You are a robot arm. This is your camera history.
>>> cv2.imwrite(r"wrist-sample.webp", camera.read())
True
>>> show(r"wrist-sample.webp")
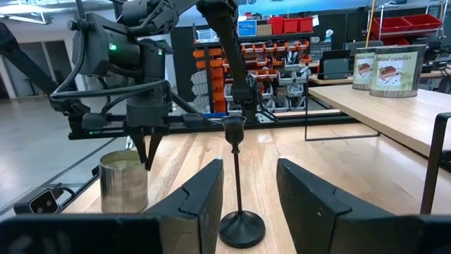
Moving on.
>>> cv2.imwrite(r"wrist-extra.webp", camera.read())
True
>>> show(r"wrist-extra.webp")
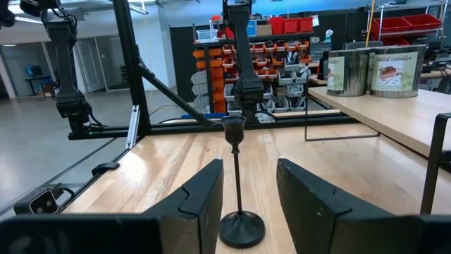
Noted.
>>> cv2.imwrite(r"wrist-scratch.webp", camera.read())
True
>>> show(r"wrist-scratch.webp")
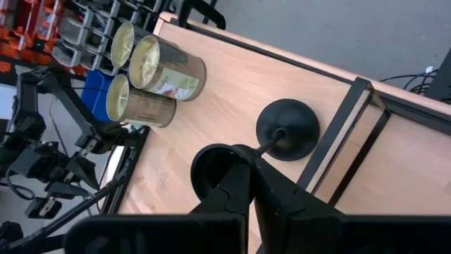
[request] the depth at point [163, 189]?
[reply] Approximately 2.1 feet.
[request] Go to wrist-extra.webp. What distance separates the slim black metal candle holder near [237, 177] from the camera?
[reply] Estimated at 1.0 feet.
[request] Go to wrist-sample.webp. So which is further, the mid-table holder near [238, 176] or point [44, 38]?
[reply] That's point [44, 38].
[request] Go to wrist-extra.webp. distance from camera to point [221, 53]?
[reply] Close to 8.0 feet.
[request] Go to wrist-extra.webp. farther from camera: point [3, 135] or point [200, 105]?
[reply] It's point [3, 135].
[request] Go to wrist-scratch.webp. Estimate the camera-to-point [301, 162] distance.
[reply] Its depth is about 0.8 feet.
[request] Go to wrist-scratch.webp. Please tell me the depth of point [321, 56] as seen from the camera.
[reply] I'd say 4.0 feet.
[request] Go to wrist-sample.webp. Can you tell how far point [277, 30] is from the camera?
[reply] That's 7.2 feet.
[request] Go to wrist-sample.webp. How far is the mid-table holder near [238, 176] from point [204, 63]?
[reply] Approximately 8.8 feet.
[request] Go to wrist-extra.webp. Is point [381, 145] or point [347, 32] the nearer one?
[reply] Point [381, 145], I think.
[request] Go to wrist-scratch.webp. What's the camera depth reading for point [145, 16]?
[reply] 6.6 feet from the camera.
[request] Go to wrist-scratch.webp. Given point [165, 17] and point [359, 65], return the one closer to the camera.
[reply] Pretty sure it's point [165, 17].
